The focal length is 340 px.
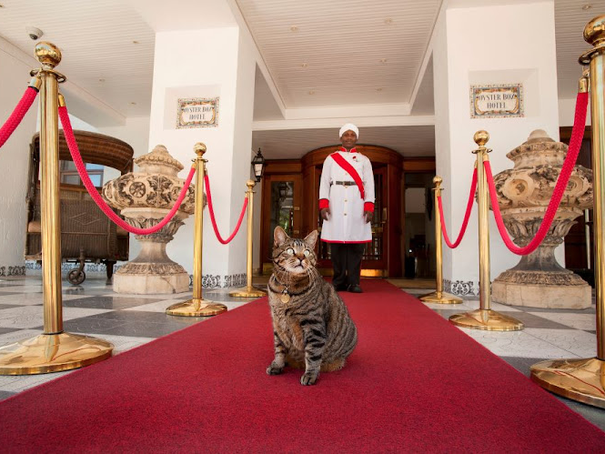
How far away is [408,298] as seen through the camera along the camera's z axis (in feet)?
11.5

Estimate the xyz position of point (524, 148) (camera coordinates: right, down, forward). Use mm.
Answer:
(2096, -738, 3233)

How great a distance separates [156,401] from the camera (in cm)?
97

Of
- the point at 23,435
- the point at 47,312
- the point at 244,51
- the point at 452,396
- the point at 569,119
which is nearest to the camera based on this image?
the point at 23,435

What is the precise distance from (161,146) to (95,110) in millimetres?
4649

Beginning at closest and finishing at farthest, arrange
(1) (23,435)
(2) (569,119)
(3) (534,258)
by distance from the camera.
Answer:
(1) (23,435) → (3) (534,258) → (2) (569,119)

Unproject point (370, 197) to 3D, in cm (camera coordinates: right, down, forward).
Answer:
(81, -34, 404)

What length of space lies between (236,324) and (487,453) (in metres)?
1.60

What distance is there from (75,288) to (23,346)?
287 cm

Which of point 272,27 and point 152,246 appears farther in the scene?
point 272,27

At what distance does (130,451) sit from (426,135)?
24.8ft

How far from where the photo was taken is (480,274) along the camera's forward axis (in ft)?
7.22

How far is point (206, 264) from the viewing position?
13.8 feet

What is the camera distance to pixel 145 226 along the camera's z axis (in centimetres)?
352

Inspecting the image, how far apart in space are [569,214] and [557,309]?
865 mm

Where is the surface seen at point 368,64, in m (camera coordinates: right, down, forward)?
(1.06, -2.64, 5.54)

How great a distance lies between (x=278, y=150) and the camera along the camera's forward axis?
8397mm

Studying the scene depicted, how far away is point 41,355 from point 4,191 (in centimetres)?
531

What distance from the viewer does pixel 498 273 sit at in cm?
375

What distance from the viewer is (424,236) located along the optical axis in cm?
1156

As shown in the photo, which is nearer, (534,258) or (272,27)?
(534,258)

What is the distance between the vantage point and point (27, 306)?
254 centimetres

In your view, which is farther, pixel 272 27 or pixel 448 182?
pixel 272 27
